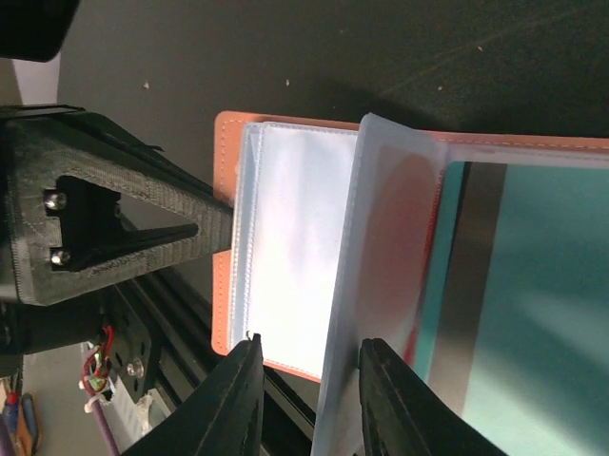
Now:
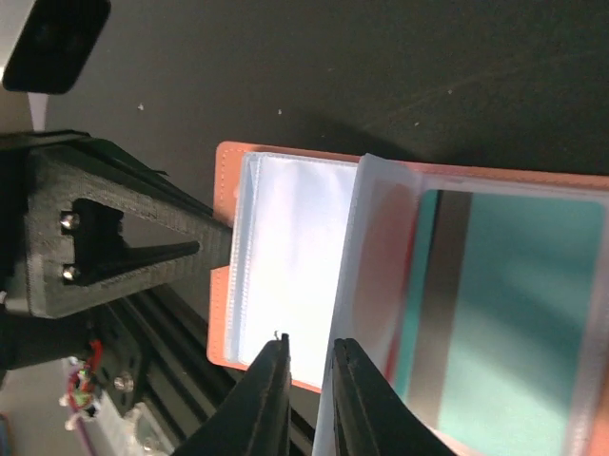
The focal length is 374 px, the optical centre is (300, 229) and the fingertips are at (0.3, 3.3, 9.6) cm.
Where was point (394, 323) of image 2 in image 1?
[414, 312]
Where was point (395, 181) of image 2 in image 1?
[409, 150]
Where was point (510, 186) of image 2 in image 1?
[554, 156]
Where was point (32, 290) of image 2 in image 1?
[20, 275]
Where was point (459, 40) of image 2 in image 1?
out of view
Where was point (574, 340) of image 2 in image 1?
out of view
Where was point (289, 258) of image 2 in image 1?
[297, 242]
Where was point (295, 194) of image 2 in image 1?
[302, 168]
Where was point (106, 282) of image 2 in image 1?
[98, 267]
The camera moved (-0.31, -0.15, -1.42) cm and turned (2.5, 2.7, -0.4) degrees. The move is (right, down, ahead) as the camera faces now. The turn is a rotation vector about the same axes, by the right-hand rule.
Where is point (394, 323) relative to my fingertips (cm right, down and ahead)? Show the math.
In image 1: (414, 312)
Lens distortion: small
Without the rotation = (414, 312) rotated by (-2.5, -2.7, 0.4) degrees = (395, 329)
Parallax in y = 329 - 323 = 6 px, too small to triangulate
Depth ≈ 14.1 cm
Right of the camera = (x - centre x) × depth / focal length = (394 - 300) × 14.1 / 374 = 3.5 cm
Down from the camera = (y - centre y) × depth / focal length = (323 - 229) × 14.1 / 374 = 3.5 cm
Offset = (right, down, depth) - fingertips = (3.5, 3.5, 14.1) - (0.3, 3.3, 9.6) = (3.2, 0.2, 4.5) cm
Between the fingers? no
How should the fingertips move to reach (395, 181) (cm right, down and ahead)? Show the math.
In image 1: (409, 150)
Lens distortion: too large to triangulate
Depth ≈ 11.9 cm
Right of the camera = (x - centre x) × depth / focal length = (395 - 300) × 11.9 / 374 = 3.0 cm
Down from the camera = (y - centre y) × depth / focal length = (181 - 229) × 11.9 / 374 = -1.5 cm
Offset = (right, down, depth) - fingertips = (3.0, -1.5, 11.9) - (0.3, 3.3, 9.6) = (2.7, -4.8, 2.3) cm
Between the fingers? no
